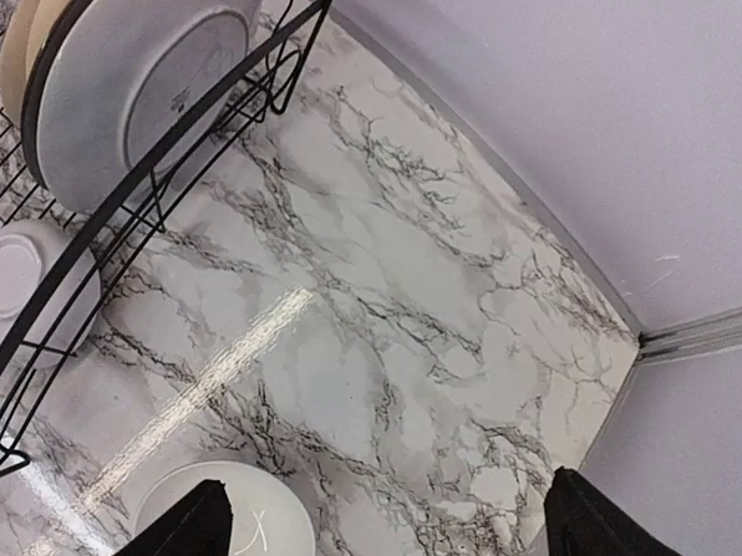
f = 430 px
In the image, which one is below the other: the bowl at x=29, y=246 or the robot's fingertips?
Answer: the robot's fingertips
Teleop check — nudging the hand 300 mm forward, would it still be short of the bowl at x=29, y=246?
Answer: no
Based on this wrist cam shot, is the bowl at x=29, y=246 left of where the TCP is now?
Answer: yes
